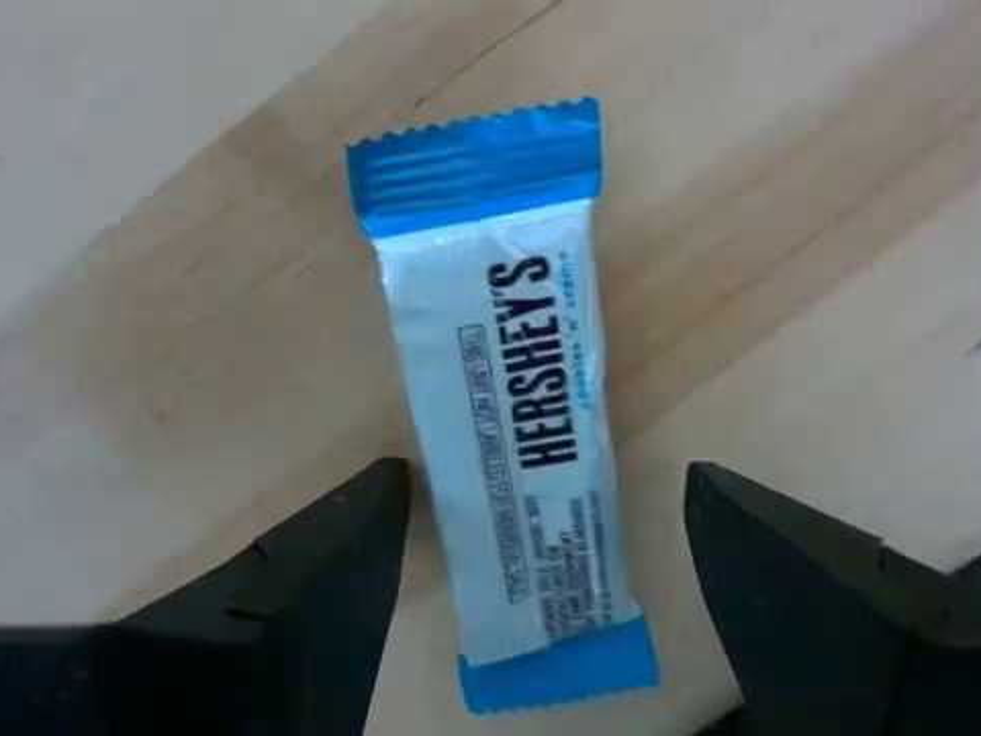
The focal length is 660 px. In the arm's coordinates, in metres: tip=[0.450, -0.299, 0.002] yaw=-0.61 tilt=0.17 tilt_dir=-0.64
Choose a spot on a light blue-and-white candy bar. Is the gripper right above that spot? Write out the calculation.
Light blue-and-white candy bar: at (511, 389)
Where the gripper would land: (547, 489)
Gap right in the image ≈ -0.008 m
Gap up in the image ≈ 0.021 m
Image right, in the arm's axes = (cos(yaw), sin(yaw)) = (cos(-0.61), sin(-0.61)) = (0.820, -0.573)
Image up, in the arm's axes = (-sin(yaw), cos(yaw)) = (0.573, 0.820)
Move = gap right × image right + gap up × image up = -0.008 × (0.820, -0.573) + 0.021 × (0.573, 0.820) = (0.005, 0.022) m
Goal = tip + move = (0.450, -0.299) + (0.005, 0.022) = (0.455, -0.277) m
Length of the move = √(0.005² + 0.022²) = 0.023 m
Lined up (within 0.02 m)? 0.023 ≥ 0.02, so no
